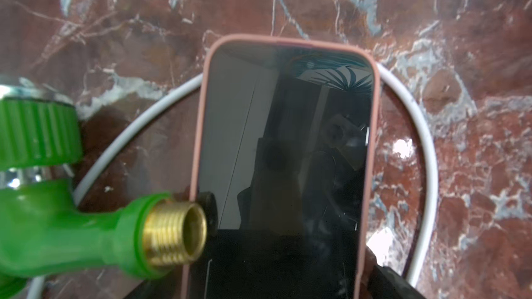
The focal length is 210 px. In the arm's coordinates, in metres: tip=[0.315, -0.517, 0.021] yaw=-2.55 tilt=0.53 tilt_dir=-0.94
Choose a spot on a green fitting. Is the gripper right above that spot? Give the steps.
Green fitting: at (35, 223)
Spot straight below the gripper: (271, 275)
Gap right in the picture ≈ -0.086 m
Gap up in the picture ≈ 0.026 m
Picture right, in the arm's axes = (cos(yaw), sin(yaw)) = (cos(-2.55), sin(-2.55)) = (-0.830, -0.558)
Picture up, in the arm's axes = (-sin(yaw), cos(yaw)) = (0.558, -0.830)
Move = gap right · picture right + gap up · picture up = -0.086 · (-0.830, -0.558) + 0.026 · (0.558, -0.830) = (0.086, 0.026) m
Target = tip + move = (0.315, -0.517) + (0.086, 0.026) = (0.401, -0.491) m
Length of the move = √(0.086² + 0.026²) = 0.090 m
Lined up (within 0.02 m)? 0.090 ≥ 0.02, so no
